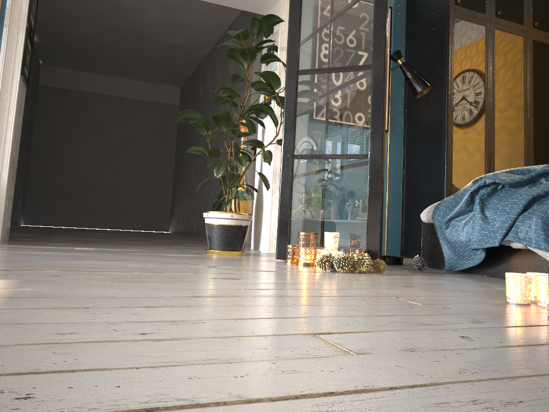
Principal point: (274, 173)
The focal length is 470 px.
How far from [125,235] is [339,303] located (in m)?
5.36

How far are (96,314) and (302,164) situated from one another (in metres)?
2.09

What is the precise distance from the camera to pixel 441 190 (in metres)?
4.03

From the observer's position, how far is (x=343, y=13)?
3015 mm

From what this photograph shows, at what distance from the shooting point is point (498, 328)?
43.7 inches

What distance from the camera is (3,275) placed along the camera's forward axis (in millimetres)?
1563

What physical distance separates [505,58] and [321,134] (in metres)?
2.44

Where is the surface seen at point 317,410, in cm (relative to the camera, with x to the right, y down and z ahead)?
(5, 27, 54)

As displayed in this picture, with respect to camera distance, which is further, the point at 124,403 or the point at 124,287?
the point at 124,287

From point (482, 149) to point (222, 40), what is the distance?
4203mm

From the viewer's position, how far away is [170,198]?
9.63 meters

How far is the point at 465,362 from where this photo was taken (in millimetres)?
784

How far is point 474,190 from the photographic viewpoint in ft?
8.66

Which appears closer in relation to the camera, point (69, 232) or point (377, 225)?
point (377, 225)

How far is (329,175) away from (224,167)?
79 cm

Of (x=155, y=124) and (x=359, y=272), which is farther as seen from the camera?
(x=155, y=124)

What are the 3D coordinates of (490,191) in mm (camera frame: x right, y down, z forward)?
(1191, 97, 2612)

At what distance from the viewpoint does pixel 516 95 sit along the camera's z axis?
4367mm

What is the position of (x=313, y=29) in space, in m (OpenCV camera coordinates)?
(0.26, -0.93, 3.08)

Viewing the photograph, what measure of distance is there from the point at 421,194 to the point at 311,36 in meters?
1.93

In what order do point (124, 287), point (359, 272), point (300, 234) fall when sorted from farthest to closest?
point (300, 234)
point (359, 272)
point (124, 287)

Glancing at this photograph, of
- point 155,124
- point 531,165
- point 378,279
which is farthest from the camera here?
point 155,124

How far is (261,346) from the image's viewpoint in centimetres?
82
